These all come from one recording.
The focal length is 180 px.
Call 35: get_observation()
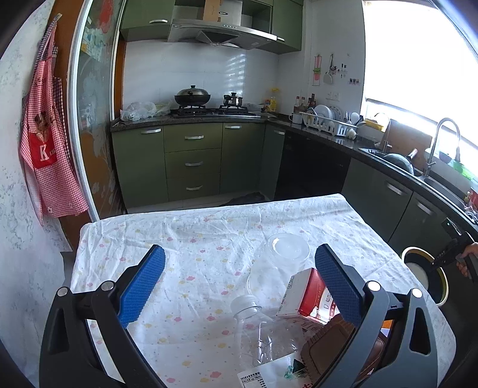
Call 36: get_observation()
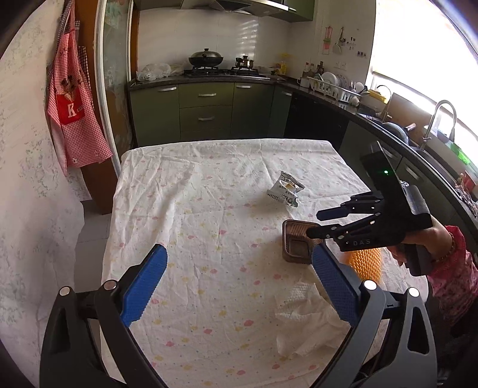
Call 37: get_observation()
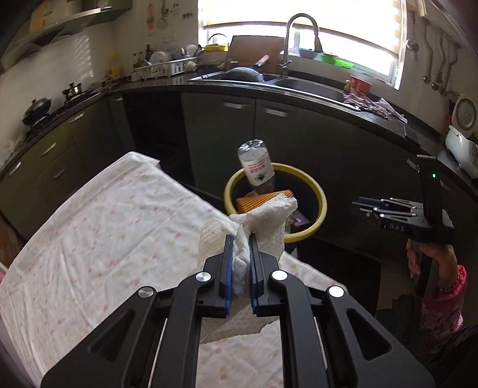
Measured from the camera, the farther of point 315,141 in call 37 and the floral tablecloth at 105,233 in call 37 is point 315,141 in call 37.
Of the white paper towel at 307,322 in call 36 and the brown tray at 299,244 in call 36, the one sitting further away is the brown tray.
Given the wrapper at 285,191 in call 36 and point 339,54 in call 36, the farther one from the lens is point 339,54 in call 36.
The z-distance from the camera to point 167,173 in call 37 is 4 feet.
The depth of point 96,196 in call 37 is 1 foot.
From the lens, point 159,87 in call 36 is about 4 feet away.
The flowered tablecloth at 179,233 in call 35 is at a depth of 1 foot.
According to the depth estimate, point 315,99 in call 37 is 2 feet from the camera.
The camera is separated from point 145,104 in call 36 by 4 feet.
